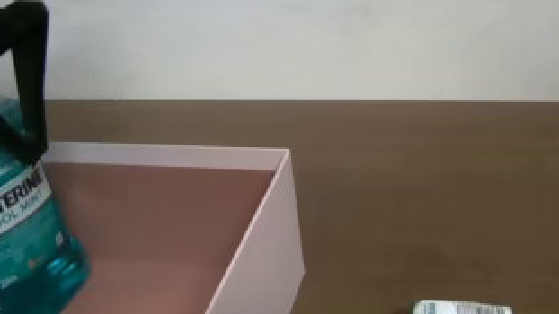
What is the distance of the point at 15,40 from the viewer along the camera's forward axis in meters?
0.282

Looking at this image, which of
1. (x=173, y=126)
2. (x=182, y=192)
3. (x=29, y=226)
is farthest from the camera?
(x=173, y=126)

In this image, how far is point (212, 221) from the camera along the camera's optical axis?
38.2 cm

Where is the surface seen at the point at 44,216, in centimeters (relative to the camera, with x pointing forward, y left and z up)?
(35.8, 13.6, -3.5)

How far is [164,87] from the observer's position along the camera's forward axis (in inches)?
26.87

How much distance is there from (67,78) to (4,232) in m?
0.411

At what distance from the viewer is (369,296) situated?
35.7 cm

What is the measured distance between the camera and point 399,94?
61.7 cm

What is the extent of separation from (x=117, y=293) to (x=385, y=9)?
0.367 meters

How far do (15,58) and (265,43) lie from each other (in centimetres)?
35.5

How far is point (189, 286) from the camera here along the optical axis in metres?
0.389

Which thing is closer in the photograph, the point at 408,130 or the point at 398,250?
the point at 398,250

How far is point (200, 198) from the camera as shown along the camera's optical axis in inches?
14.67

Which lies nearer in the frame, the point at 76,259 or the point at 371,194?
the point at 76,259

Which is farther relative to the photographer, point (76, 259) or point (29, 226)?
point (76, 259)

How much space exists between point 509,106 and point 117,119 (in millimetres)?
416

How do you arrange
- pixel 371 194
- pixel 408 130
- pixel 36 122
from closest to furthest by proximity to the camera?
1. pixel 36 122
2. pixel 371 194
3. pixel 408 130

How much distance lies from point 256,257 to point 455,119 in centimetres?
34.7

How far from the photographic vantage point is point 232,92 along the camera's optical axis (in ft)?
2.183

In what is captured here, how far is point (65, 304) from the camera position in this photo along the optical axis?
1.256ft

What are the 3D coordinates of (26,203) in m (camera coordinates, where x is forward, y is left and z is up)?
(0.341, 0.139, -0.026)

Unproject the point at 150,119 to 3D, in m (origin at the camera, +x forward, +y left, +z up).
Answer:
(0.644, 0.135, 0.040)

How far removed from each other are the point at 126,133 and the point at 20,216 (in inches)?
11.16
